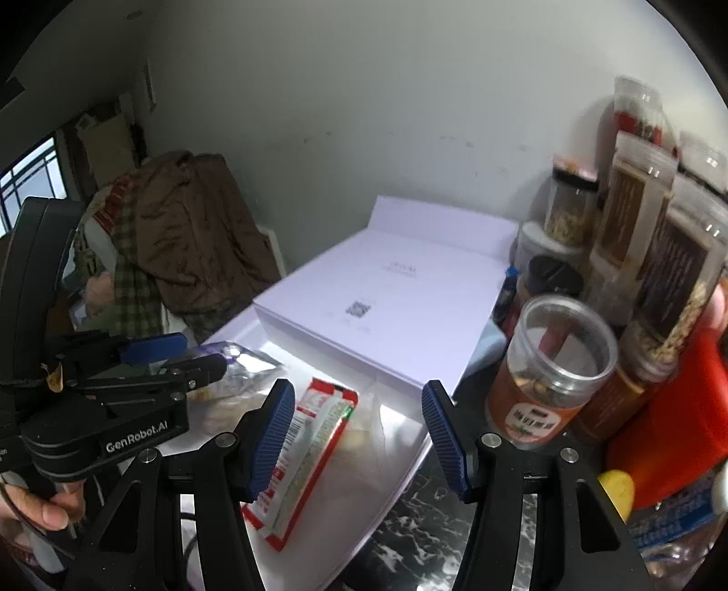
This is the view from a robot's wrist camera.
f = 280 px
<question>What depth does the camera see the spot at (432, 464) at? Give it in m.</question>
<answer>0.201</answer>
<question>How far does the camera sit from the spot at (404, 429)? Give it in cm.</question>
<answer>22.4</answer>
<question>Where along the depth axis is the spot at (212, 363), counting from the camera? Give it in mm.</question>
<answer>159</answer>
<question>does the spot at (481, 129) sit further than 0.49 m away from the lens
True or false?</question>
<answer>False</answer>
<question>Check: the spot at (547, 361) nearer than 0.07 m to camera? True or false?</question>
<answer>False</answer>
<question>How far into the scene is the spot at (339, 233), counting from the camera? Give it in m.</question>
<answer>0.589</answer>
